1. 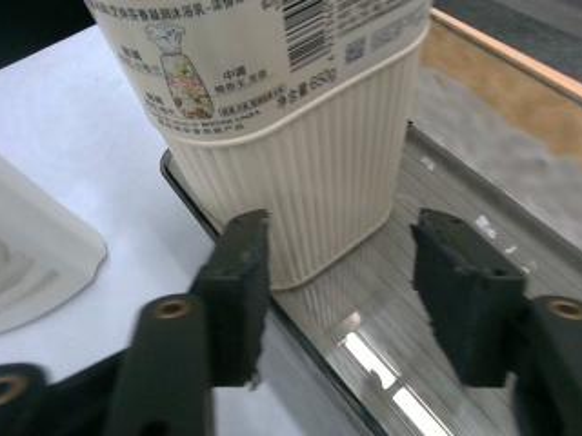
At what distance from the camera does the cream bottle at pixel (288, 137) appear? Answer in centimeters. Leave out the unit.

11.8

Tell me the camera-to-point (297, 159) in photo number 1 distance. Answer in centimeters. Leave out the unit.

12.8

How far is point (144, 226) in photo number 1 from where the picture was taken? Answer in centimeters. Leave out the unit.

24.2

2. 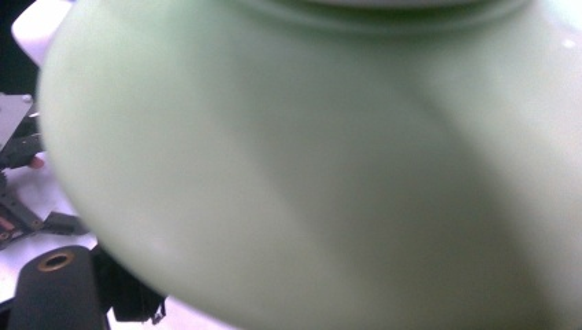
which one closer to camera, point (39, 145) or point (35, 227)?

point (35, 227)

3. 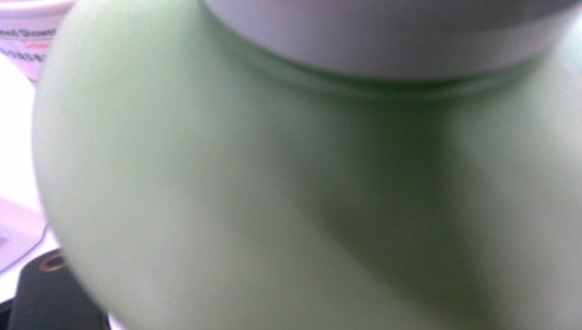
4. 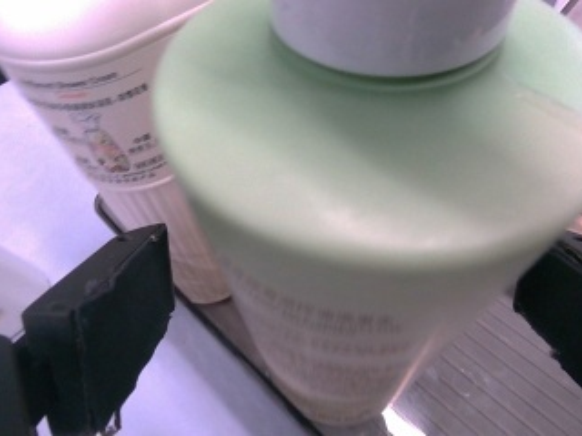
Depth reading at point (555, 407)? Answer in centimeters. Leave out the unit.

19.6

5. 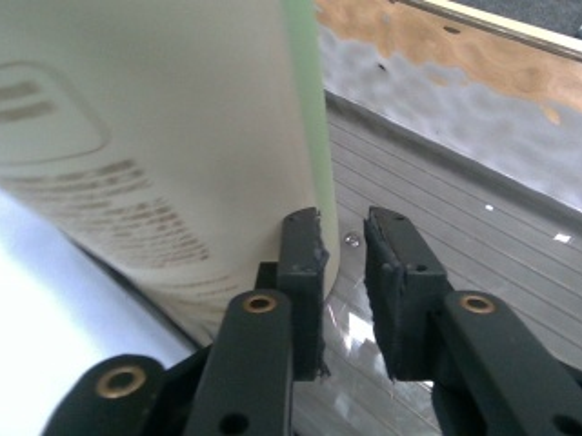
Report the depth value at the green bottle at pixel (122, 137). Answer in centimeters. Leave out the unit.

5.7

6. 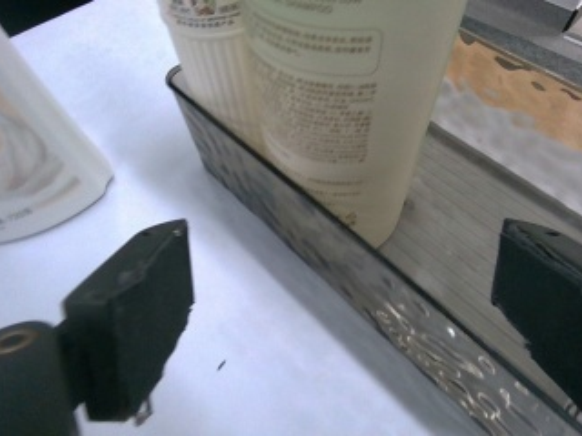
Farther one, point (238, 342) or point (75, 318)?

point (238, 342)

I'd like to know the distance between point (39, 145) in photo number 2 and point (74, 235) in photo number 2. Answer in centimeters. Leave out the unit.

9.7

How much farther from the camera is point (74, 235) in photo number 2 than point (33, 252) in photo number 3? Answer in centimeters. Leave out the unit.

8.5

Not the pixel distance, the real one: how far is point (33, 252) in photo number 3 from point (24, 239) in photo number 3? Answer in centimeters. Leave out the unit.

1.1

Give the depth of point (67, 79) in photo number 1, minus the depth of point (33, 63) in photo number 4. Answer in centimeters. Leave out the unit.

22.1

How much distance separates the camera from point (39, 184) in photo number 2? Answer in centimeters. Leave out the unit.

30.2

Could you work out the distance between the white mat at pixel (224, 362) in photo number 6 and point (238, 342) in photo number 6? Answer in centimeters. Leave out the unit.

1.3

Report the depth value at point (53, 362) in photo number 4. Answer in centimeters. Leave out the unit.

6.3

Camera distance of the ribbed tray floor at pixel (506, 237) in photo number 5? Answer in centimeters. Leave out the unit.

18.0

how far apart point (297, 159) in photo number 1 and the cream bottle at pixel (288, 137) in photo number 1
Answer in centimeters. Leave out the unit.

1.1

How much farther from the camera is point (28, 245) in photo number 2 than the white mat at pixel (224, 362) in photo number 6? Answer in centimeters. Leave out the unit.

7.7

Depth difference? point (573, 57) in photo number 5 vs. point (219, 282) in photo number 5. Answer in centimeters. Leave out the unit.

4.1

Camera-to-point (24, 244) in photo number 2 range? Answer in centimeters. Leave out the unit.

29.0

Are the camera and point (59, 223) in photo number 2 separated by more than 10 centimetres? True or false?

True.

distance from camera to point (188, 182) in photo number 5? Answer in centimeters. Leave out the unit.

7.0

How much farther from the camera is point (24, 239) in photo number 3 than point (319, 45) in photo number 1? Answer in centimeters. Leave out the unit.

9.7

